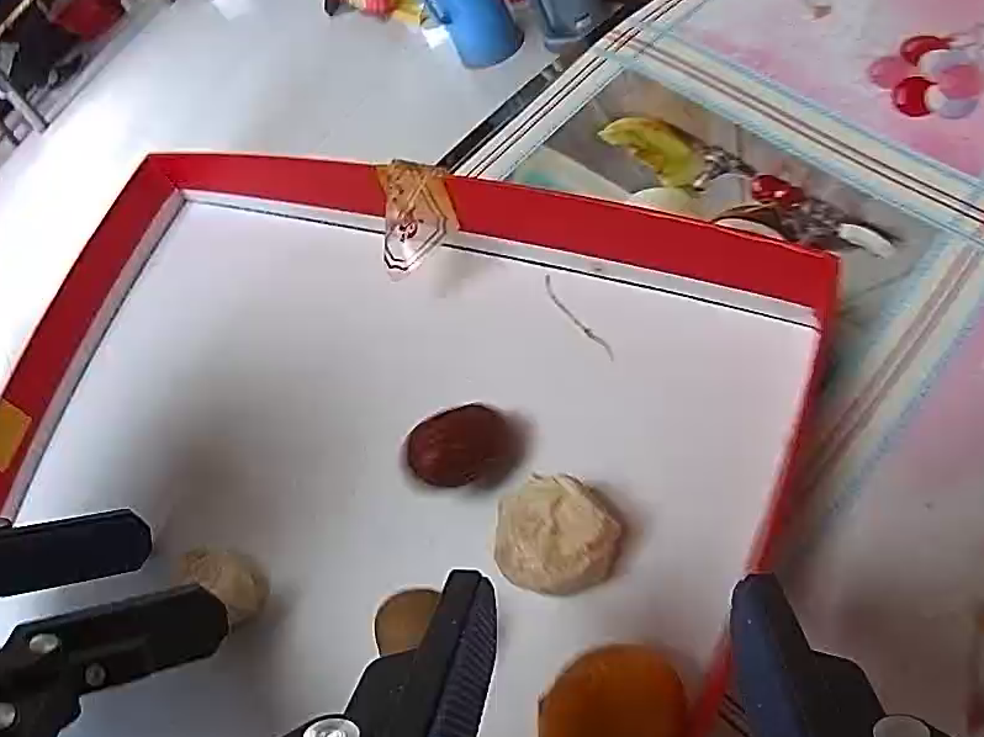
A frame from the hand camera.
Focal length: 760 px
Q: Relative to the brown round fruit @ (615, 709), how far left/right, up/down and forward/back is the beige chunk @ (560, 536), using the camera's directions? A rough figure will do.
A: Left 11 millimetres, up 27 millimetres, forward 29 millimetres
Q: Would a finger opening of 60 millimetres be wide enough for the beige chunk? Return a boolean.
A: True
